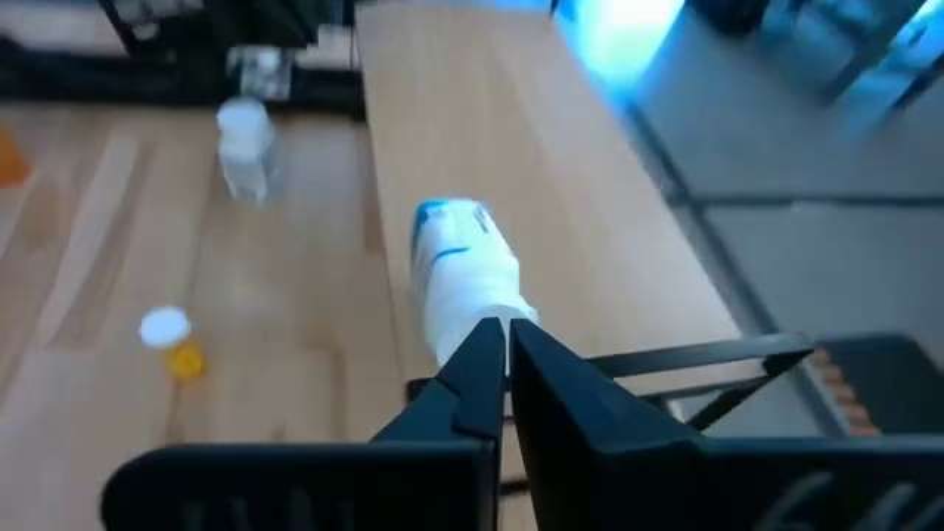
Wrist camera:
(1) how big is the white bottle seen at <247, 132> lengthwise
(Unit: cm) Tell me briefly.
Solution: The physical length of the white bottle seen at <247, 132> comes to roughly 8.9 centimetres.
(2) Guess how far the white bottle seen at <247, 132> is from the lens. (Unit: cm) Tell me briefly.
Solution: The z-distance from the camera to the white bottle seen at <247, 132> is 39.6 centimetres.
